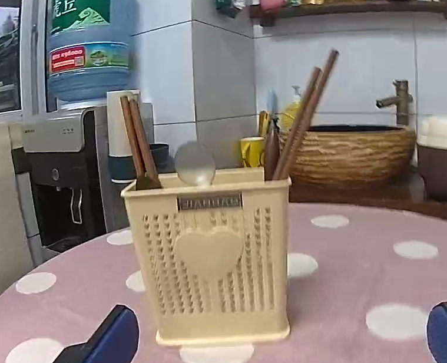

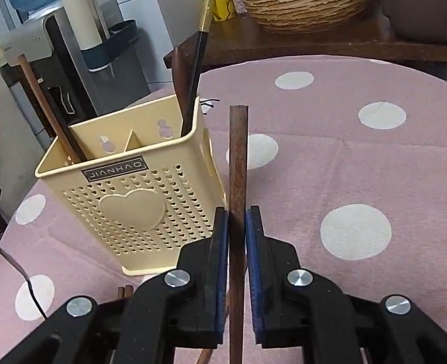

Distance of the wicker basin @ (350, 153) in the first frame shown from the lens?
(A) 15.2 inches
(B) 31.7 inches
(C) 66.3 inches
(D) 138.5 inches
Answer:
(B)
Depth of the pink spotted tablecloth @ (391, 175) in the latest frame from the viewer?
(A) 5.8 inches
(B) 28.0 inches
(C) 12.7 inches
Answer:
(C)
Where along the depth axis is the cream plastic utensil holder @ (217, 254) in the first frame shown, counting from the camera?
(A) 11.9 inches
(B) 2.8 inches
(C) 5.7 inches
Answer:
(A)
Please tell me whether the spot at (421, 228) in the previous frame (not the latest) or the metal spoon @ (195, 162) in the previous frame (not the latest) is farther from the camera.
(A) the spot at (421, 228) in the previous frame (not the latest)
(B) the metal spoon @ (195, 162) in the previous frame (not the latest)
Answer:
(A)
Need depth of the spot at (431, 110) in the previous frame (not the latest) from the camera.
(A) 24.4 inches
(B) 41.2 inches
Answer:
(B)
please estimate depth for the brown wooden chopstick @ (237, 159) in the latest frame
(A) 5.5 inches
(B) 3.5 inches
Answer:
(A)
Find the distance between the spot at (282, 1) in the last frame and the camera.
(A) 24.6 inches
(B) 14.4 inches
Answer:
(A)
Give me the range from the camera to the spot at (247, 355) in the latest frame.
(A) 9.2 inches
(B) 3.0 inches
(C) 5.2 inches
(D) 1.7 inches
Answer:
(A)
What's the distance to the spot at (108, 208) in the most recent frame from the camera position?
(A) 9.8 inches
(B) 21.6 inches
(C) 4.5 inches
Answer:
(A)
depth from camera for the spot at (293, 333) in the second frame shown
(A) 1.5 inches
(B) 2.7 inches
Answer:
(B)
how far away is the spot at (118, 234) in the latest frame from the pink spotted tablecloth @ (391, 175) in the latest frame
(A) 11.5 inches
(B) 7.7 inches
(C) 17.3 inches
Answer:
(A)
